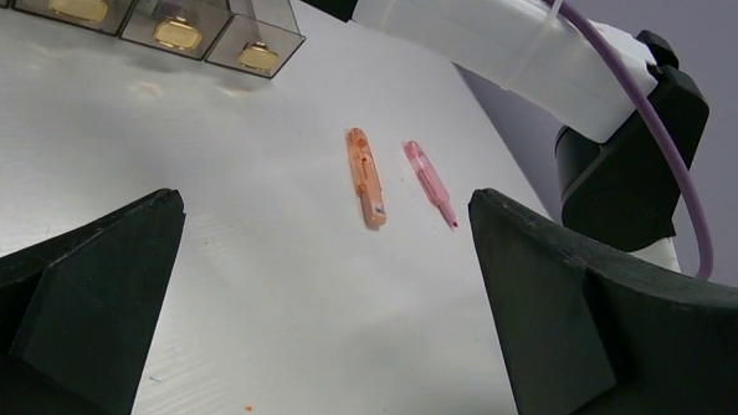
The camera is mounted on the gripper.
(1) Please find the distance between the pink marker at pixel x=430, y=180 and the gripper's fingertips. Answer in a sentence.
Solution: It measures 17.3 inches.
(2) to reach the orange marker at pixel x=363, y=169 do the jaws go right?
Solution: yep
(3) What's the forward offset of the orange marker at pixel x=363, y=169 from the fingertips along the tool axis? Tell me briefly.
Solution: Still 8.6 inches.
